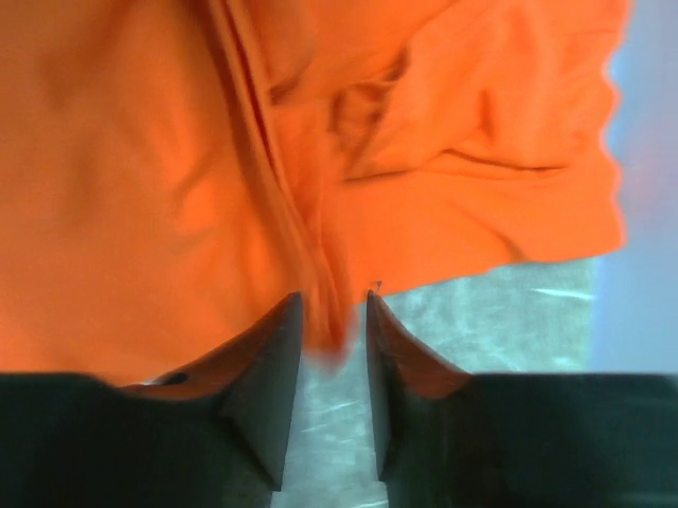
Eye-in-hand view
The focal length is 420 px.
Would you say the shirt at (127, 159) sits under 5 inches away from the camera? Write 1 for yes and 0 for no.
0
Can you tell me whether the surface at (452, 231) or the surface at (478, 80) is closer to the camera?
the surface at (478, 80)
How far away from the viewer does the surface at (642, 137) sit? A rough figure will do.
11 inches
